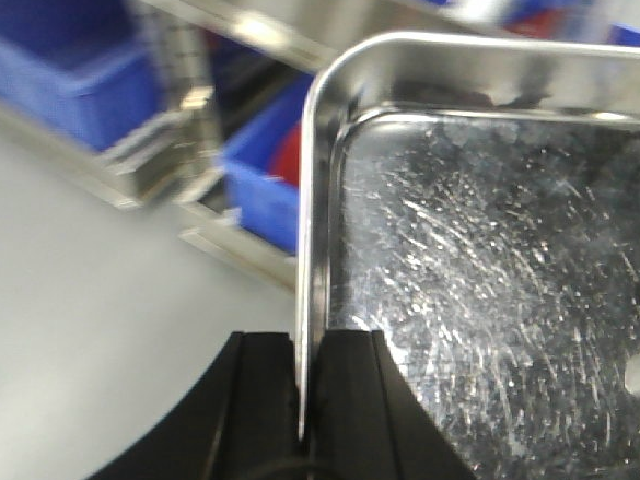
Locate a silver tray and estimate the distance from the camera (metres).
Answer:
(486, 300), 0.170 metres

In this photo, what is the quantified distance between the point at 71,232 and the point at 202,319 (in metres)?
0.40

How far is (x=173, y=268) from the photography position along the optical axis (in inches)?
50.07

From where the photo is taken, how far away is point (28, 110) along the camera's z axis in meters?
1.33

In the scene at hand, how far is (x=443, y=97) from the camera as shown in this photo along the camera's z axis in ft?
0.64

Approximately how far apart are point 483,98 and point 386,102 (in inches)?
1.42

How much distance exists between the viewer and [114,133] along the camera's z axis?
1.28 metres

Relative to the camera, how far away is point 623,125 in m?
0.20

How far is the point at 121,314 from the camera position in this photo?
3.906ft

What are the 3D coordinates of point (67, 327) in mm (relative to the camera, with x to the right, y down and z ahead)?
(-530, 183, 1138)

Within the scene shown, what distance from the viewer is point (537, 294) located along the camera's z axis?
0.575 ft

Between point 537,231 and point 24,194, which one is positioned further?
point 24,194

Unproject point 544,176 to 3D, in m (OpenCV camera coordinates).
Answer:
(0.075, -0.021, 0.186)

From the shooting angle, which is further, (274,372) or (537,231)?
(537,231)

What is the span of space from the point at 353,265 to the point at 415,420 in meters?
0.07

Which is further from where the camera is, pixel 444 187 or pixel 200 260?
pixel 200 260

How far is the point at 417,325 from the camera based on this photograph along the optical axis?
0.16 meters

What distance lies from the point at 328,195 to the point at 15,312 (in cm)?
115.9
